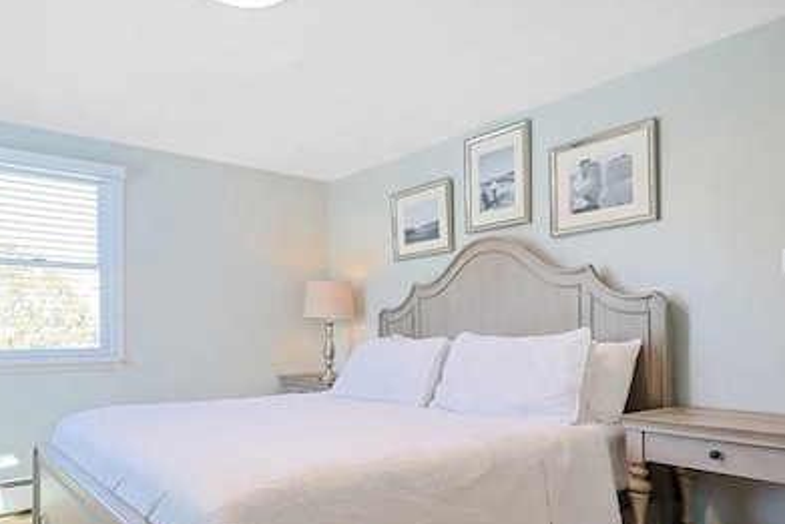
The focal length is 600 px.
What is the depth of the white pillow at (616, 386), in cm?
251.2
